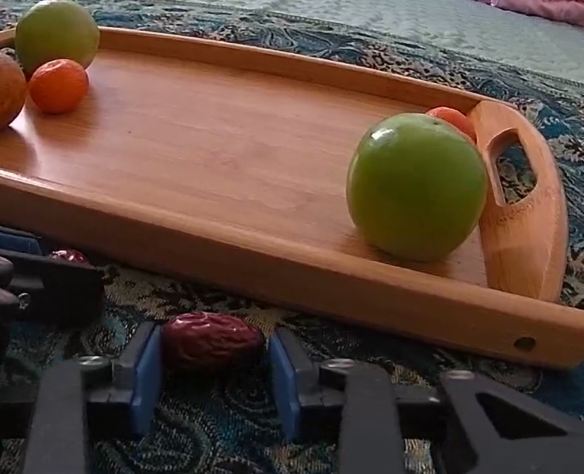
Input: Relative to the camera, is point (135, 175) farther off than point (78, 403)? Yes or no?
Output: Yes
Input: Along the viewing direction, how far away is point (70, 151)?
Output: 26.3 cm
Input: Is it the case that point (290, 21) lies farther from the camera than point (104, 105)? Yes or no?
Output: Yes
